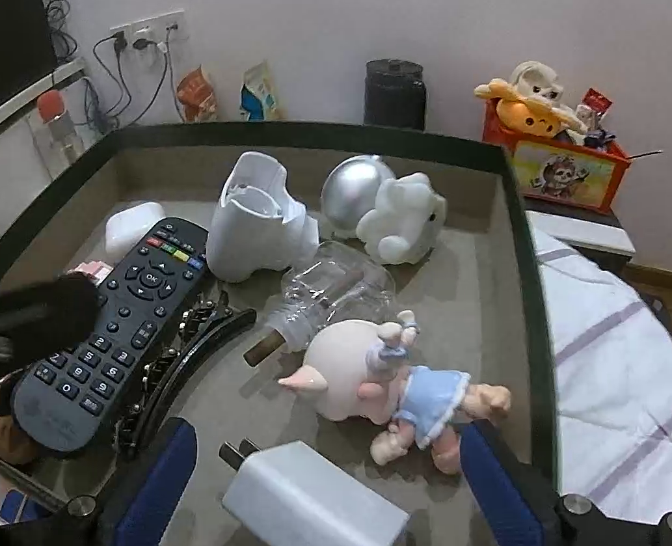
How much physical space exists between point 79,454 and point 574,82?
115.4 centimetres

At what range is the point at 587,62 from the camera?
772 mm

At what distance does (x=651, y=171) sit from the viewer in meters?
0.92

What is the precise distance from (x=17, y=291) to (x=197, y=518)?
0.11m

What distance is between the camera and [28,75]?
2.434 ft

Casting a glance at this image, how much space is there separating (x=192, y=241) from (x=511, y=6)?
951 mm

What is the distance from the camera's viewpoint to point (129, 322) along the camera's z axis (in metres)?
0.17

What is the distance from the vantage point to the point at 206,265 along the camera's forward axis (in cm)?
20.8

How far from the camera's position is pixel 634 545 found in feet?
0.16

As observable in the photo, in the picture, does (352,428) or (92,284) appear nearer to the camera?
(92,284)

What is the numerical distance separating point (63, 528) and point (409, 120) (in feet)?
2.99

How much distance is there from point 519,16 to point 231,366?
100.2cm

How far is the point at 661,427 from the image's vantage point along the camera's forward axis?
141 millimetres

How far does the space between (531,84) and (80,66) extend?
119.0 cm

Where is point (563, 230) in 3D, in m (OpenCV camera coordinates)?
(0.484, -0.102, 0.757)

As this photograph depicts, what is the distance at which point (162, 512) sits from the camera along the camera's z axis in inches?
2.95

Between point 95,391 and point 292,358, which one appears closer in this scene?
point 95,391

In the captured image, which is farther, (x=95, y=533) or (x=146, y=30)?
(x=146, y=30)

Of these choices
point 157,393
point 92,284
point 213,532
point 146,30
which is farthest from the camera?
point 146,30

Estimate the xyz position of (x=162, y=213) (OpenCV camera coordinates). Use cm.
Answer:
(-11.0, -4.0, 24.0)

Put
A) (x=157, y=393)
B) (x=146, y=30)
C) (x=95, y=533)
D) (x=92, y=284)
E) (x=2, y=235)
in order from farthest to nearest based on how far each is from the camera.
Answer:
(x=146, y=30), (x=2, y=235), (x=157, y=393), (x=92, y=284), (x=95, y=533)

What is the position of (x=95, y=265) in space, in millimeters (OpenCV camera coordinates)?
(-134, -7, 197)

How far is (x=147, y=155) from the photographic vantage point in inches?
10.41
